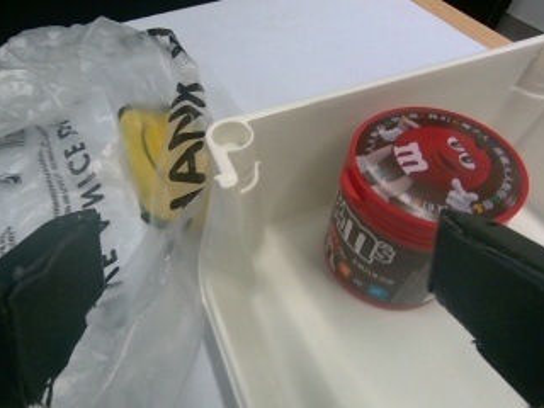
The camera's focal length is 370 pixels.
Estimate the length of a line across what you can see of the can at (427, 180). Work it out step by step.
Actual size ≈ 9.3 cm
Opposite edges: (334, 274), (484, 124)
Apparent size = sqrt((484 - 334)^2 + (274 - 124)^2) = 212 px
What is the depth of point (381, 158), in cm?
14.2
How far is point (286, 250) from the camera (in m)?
0.202
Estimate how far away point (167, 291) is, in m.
0.143
